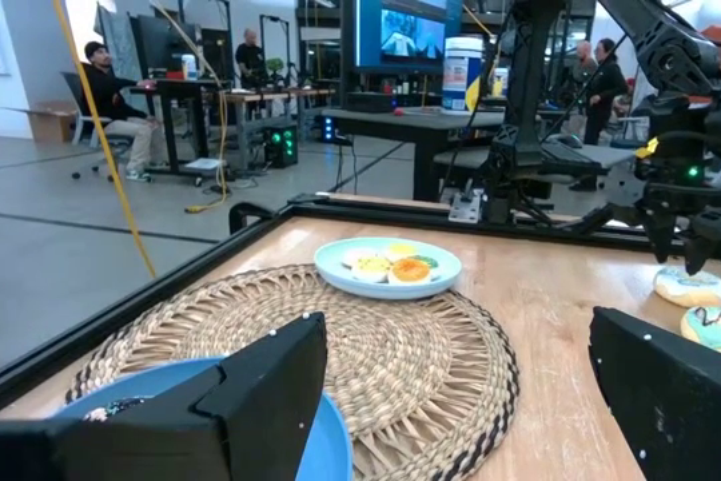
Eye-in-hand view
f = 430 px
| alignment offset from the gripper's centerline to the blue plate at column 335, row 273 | 10.4cm to the left, 15.0cm down |
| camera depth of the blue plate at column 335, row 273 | 51.0cm |
